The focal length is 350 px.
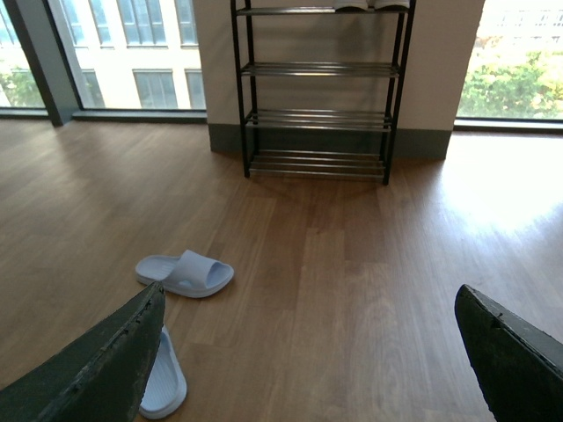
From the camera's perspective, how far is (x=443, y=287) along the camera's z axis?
81.2 cm

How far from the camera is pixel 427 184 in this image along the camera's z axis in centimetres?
126.9

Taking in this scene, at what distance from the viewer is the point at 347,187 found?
1.250 m

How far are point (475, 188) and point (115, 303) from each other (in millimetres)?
1196

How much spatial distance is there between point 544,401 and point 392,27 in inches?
49.89

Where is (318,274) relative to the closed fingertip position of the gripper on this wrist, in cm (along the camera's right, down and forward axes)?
(8.1, 12.3, 75.8)

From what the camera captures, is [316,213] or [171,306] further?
[316,213]

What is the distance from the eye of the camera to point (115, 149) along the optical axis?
153.7 centimetres

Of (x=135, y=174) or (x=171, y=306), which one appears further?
(x=135, y=174)

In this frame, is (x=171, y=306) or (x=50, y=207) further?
(x=50, y=207)

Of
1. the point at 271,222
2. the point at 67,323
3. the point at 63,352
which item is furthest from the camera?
the point at 271,222

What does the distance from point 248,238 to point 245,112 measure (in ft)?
1.965

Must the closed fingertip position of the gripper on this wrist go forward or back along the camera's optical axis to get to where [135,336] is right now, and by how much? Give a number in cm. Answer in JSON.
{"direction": "back", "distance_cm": 2.0}

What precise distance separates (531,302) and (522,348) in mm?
865

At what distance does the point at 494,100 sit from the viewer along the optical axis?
153.0 cm

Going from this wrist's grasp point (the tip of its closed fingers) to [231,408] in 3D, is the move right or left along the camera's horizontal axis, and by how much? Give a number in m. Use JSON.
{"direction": "left", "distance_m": 0.094}

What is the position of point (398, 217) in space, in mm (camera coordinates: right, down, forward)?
(357, 8, 1074)

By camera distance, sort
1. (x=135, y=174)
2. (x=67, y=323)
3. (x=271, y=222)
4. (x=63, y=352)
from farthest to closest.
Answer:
(x=135, y=174), (x=271, y=222), (x=67, y=323), (x=63, y=352)

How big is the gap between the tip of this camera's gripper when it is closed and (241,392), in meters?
0.601

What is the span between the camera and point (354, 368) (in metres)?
0.651

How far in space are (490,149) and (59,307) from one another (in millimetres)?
1689

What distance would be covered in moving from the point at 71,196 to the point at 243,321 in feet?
2.667

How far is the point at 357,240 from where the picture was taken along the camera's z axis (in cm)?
97.5

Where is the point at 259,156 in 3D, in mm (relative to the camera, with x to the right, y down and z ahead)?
(-89, -241, 1431)

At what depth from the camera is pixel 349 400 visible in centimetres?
60.3

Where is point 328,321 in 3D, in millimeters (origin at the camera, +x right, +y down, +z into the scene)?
(99, 225, 742)

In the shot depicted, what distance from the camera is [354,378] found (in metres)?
0.637
